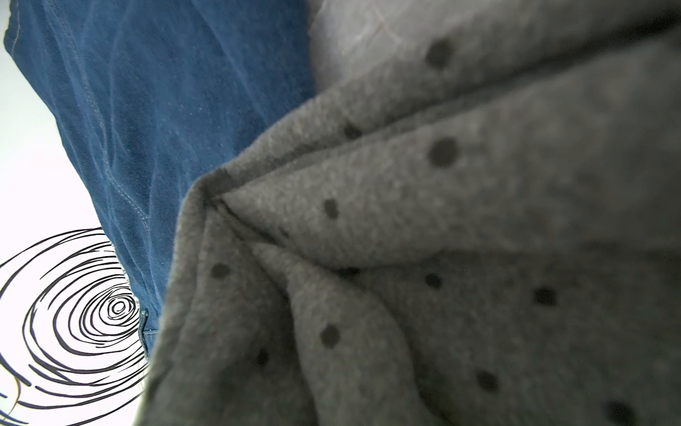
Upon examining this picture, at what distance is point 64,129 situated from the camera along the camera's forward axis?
0.845 ft

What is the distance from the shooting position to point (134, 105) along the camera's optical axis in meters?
0.127

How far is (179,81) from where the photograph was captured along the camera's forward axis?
0.314ft

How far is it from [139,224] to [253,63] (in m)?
0.188

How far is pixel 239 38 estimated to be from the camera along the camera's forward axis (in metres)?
0.067

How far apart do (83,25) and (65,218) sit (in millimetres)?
436

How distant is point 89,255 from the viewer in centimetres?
43.0

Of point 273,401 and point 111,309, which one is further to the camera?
point 111,309

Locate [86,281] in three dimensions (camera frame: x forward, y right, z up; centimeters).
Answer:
(42.8, -45.5, -11.4)

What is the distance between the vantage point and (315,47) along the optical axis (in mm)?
64

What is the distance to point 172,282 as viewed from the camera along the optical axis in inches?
2.84

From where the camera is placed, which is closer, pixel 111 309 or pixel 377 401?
pixel 377 401

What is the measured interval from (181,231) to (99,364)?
588 millimetres

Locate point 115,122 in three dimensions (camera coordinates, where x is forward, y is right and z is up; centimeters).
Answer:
(14.0, -13.1, 5.0)

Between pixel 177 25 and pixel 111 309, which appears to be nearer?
pixel 177 25

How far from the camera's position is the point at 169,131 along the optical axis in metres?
0.113

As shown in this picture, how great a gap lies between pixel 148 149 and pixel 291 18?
12.2 cm

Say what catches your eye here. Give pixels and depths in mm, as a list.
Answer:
- denim skirt (166,92): 104 mm
